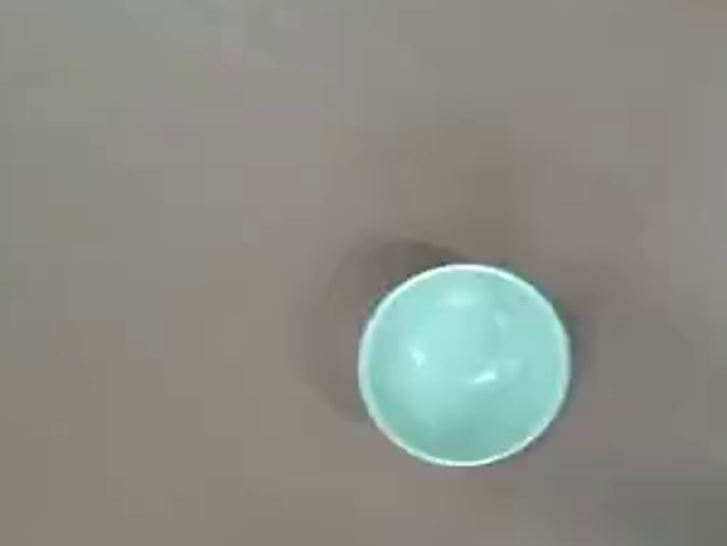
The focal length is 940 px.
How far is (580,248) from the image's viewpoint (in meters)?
0.579

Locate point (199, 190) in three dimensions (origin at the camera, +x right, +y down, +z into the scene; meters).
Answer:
(-0.097, -0.049, 0.582)

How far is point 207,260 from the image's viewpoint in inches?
23.19

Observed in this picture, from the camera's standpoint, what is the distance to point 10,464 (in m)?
0.614

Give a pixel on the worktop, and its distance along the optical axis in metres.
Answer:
(144,103), 0.575 metres

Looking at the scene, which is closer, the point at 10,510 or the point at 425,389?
the point at 425,389

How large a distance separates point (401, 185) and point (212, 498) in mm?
236

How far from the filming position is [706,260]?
57.7 cm

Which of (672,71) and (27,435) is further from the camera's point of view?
(27,435)

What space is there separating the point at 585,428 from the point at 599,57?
0.761ft

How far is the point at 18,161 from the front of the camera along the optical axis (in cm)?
58.3

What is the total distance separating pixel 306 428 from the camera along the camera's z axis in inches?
23.76

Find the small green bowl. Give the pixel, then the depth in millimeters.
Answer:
(464, 367), 581 millimeters

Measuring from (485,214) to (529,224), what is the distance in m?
0.028

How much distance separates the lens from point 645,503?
60.3 centimetres

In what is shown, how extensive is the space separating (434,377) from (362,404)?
0.053 metres

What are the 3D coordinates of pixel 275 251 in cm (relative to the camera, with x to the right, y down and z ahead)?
(-5.3, -1.2, 58.6)

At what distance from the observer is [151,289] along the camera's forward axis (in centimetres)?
59.3
